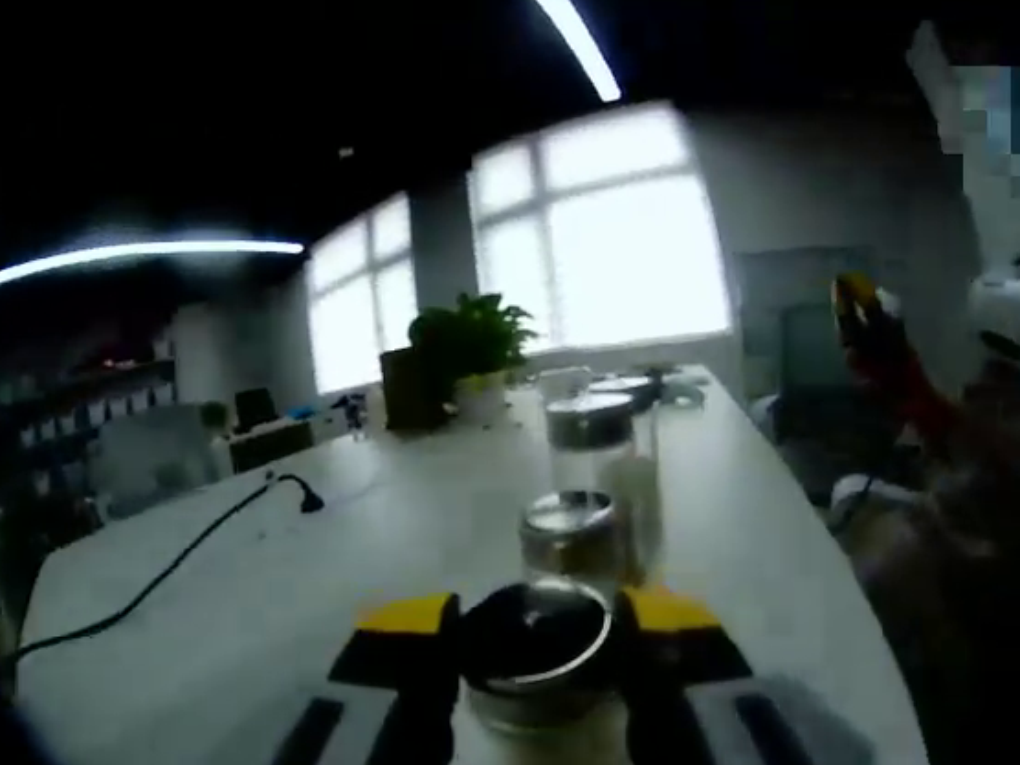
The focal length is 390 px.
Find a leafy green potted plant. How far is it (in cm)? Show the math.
Position in the image: (470, 343)
Opposite edges: (435, 379), (525, 328)
Span in the image = sqrt((525 - 435)^2 + (379 - 328)^2) = 103 px
Actual span: about 30.0 cm
Distance from the camera = focal length * actual span / span in the image = 390 * 30.0 / 103 = 113.6 cm
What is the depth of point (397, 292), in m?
3.25
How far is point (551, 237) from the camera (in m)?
2.55
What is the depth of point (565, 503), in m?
0.17
